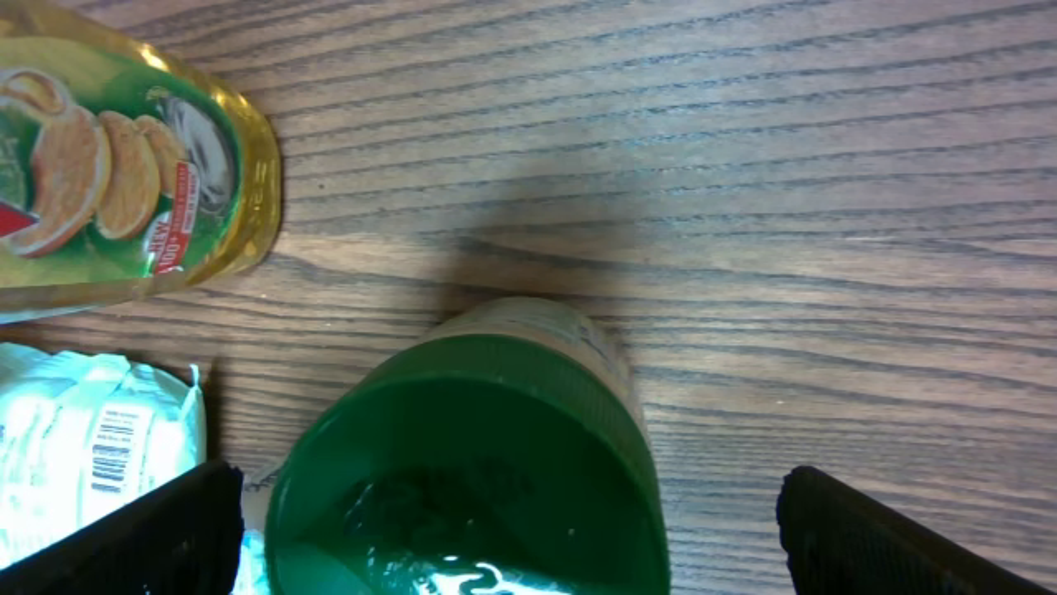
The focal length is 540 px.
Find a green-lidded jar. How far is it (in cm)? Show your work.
Position in the image: (471, 481)
Edge pixels: (296, 446), (648, 446)
Size in pixels = 648 − 296 = 352 px
True size ≈ 5.8 cm
Distance = focal length × true size / size in pixels = 540 × 5.8 / 352 = 8.9 cm
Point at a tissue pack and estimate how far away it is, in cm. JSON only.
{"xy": [91, 437], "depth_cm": 15.8}
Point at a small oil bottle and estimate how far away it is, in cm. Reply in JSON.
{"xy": [116, 166], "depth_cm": 10.7}
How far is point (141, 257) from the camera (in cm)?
12.0
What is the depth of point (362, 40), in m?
0.16
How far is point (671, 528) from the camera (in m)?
0.17
